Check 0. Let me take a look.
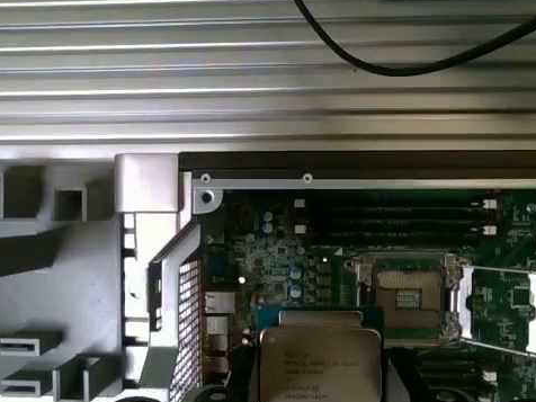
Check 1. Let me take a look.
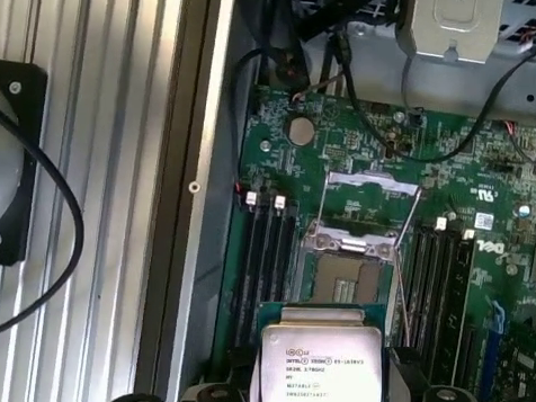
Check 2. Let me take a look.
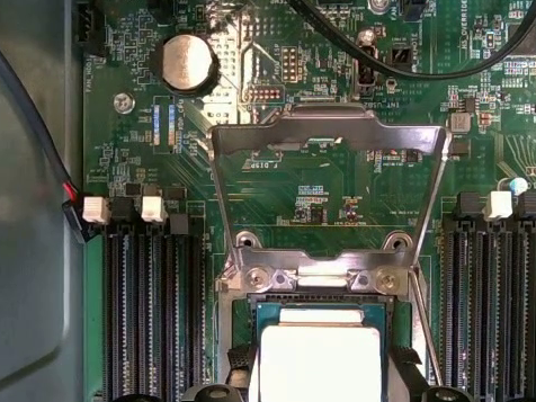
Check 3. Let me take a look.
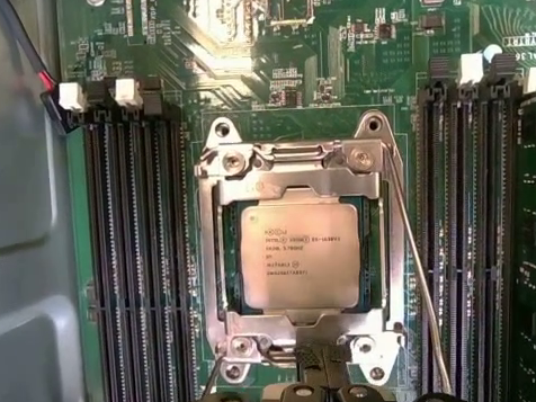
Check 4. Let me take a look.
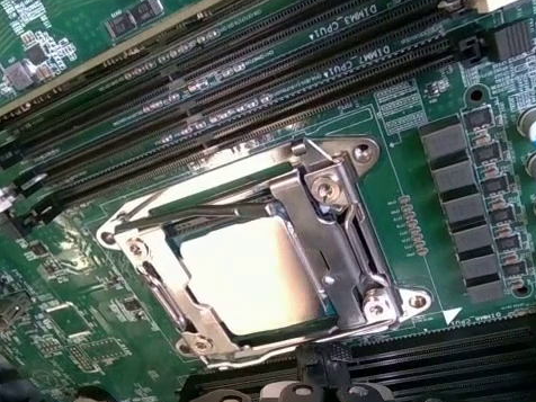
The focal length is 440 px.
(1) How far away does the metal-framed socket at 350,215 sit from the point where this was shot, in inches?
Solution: 5.2in.
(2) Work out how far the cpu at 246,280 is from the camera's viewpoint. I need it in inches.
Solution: 5.8in.
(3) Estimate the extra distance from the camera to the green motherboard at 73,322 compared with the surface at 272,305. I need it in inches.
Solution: 1.5in.
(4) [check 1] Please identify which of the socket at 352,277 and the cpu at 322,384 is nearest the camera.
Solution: The cpu.
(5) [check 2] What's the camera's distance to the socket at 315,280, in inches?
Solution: 6.1in.
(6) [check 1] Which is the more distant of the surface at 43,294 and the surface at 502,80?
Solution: The surface at 43,294.
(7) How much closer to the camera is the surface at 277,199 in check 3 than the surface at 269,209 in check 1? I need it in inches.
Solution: 6.4in.
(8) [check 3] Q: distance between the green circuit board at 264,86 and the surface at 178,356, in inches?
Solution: 4.4in.
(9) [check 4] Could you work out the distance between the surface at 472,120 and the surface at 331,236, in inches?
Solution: 2.0in.
